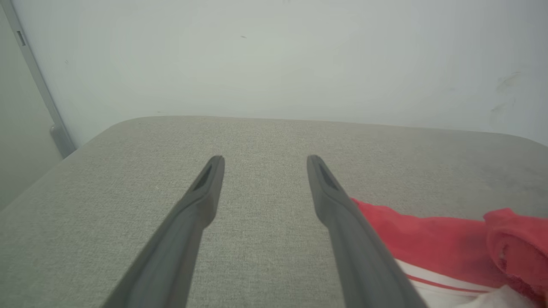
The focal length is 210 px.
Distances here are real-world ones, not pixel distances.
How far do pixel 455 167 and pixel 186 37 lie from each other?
0.67 m

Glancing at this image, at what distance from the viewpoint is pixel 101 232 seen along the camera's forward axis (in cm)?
22.0

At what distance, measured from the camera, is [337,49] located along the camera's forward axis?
1.895 ft

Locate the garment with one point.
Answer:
[432, 239]

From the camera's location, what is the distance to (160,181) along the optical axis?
28.7 cm

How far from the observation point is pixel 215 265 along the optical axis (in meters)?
0.20

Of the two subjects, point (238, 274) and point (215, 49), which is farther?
point (215, 49)

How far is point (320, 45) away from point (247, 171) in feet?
1.43

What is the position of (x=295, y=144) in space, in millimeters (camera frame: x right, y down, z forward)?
(41, -3, 385)

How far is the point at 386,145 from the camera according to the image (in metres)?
0.40

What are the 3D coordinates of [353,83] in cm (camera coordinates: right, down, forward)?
(23.9, -18.5, 62.7)

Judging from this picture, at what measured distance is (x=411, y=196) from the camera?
0.28m

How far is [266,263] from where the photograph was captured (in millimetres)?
202

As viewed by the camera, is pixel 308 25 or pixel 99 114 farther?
pixel 99 114

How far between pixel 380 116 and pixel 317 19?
0.35 metres

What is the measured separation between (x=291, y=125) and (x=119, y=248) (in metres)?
0.36

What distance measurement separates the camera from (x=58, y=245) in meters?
0.21
